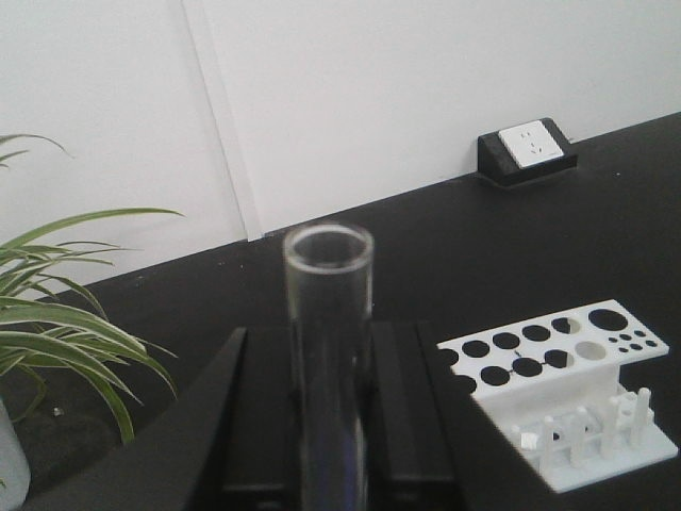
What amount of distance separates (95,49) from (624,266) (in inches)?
29.13

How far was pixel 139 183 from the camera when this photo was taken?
31.08 inches

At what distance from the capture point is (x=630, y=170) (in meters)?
0.890

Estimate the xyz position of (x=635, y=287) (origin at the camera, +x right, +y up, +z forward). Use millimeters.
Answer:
(363, -64, 635)

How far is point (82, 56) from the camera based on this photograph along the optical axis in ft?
2.289

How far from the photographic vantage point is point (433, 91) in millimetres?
879

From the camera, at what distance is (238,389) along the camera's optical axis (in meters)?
0.098

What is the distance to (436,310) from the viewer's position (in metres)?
0.650

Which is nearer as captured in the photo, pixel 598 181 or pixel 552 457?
pixel 552 457

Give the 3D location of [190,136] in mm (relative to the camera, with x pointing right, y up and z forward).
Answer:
(-209, 145, 785)

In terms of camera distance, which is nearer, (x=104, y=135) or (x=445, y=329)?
(x=445, y=329)

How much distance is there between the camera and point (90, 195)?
0.774 meters

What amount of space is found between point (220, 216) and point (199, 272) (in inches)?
3.88

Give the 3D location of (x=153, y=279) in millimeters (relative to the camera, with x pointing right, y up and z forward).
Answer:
(-275, -70, 817)

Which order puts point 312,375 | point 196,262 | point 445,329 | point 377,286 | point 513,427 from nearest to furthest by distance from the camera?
point 312,375, point 513,427, point 445,329, point 377,286, point 196,262

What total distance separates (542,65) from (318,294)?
0.964 m

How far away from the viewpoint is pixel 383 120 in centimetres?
87.4

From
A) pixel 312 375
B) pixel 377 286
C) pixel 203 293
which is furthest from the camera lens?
pixel 203 293

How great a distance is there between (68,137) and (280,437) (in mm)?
757

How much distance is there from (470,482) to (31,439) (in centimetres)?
63.2

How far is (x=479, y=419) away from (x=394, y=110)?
0.826 meters

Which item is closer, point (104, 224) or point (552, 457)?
point (552, 457)

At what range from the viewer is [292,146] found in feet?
2.763
